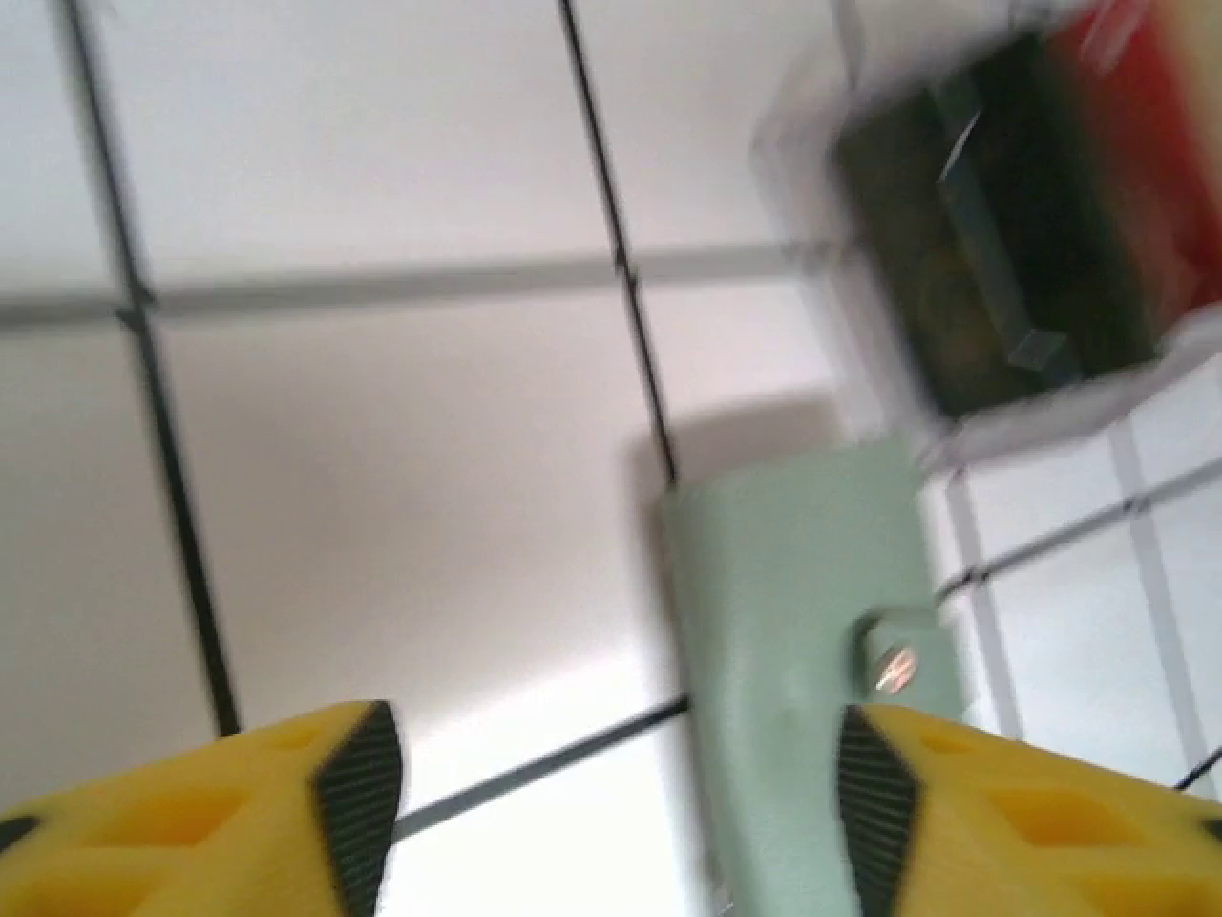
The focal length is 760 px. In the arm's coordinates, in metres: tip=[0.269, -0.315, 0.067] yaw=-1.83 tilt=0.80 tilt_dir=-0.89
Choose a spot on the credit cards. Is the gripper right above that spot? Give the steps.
Credit cards: at (1127, 172)
Going straight down, the gripper lands at: (455, 684)
Offset right in the picture ~ 0.148 m
Offset up in the picture ~ 0.119 m
Picture right, in the arm's axes = (cos(yaw), sin(yaw)) = (cos(-1.83), sin(-1.83)) = (-0.256, -0.967)
Picture up, in the arm's axes = (-sin(yaw), cos(yaw)) = (0.967, -0.256)
Move = offset right * picture right + offset up * picture up = 0.148 * (-0.256, -0.967) + 0.119 * (0.967, -0.256) = (0.077, -0.174) m
Target = tip + move = (0.269, -0.315) + (0.077, -0.174) = (0.346, -0.489) m
Length of the move = sqrt(0.077**2 + (-0.174)**2) = 0.190 m
Lined up (within 0.02 m)? 0.190 >= 0.02, so no
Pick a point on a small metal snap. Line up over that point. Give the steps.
Small metal snap: at (892, 669)
Going straight down, the gripper lands at: (455, 684)
Offset right in the picture ~ 0.100 m
Offset up in the picture ~ -0.001 m
Picture right, in the arm's axes = (cos(yaw), sin(yaw)) = (cos(-1.83), sin(-1.83)) = (-0.256, -0.967)
Picture up, in the arm's axes = (-sin(yaw), cos(yaw)) = (0.967, -0.256)
Move = offset right * picture right + offset up * picture up = 0.100 * (-0.256, -0.967) + (-0.001) * (0.967, -0.256) = (-0.027, -0.096) m
Target = tip + move = (0.269, -0.315) + (-0.027, -0.096) = (0.242, -0.411) m
Length of the move = sqrt((-0.027)**2 + (-0.096)**2) = 0.100 m
Lined up before moving (within 0.02 m)? 0.100 >= 0.02, so no
